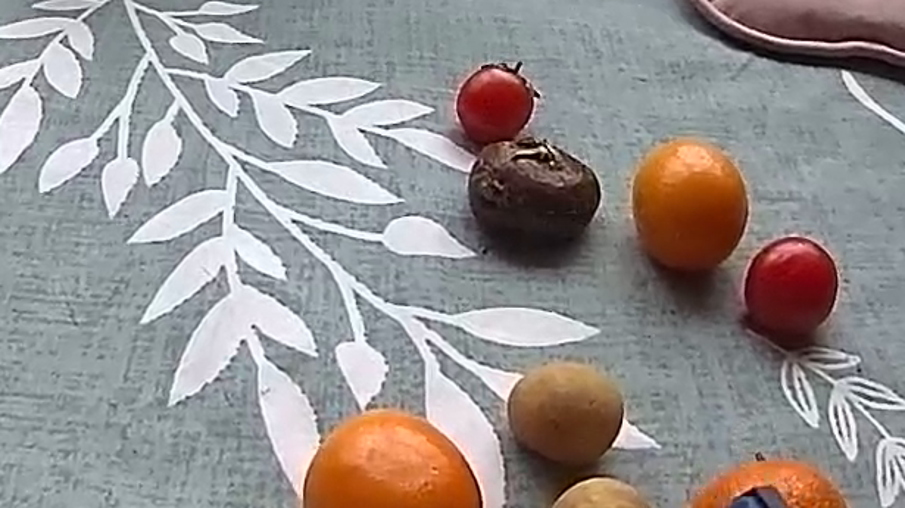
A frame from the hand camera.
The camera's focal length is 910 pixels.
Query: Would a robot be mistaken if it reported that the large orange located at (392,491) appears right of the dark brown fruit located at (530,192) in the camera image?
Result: Yes.
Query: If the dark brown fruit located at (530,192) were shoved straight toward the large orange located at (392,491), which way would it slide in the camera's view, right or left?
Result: Left.
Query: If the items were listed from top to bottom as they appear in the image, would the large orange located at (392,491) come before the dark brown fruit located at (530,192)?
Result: No.
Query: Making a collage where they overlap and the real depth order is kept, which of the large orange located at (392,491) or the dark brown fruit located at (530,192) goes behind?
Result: The dark brown fruit.
